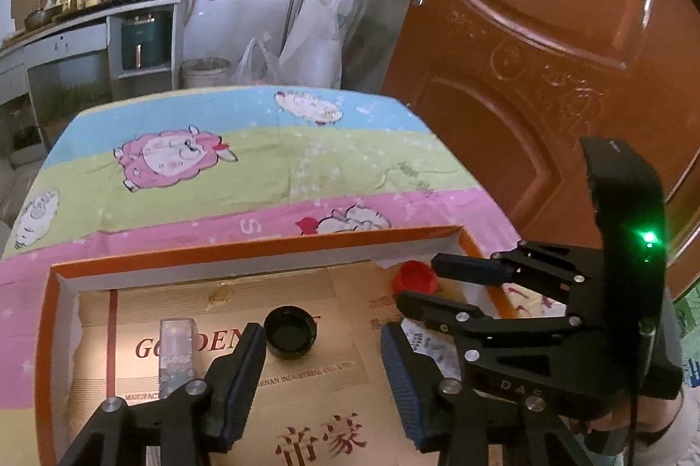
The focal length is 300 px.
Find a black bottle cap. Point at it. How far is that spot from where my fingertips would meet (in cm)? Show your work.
Where the fingertips would meet: at (325, 330), depth ≈ 13.1 cm
Black bottle cap: at (291, 339), depth ≈ 16.1 cm
Ahead = object depth − fingertip depth = 16.1 − 13.1 = 3.0 cm
Right of the fingertips ≈ -1.9 cm
Down from the fingertips ≈ 1.4 cm
Distance = √(ahead² + right² + down²) = √(3.0² + (-1.9)² + 1.4²) = 3.8 cm
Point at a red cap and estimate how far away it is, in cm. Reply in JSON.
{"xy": [413, 275], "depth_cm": 20.6}
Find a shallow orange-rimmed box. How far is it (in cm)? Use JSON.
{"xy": [251, 251], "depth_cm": 17.4}
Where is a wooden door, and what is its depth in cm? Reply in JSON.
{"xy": [546, 60], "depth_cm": 36.0}
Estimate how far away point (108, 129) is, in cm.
27.0
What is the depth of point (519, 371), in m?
0.10
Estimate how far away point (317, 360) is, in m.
0.16
